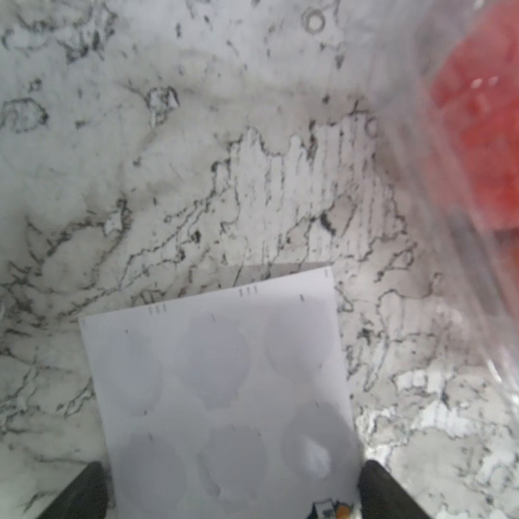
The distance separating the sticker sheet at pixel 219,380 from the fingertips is 1.3 inches.
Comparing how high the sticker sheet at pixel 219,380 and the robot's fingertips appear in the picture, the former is higher.
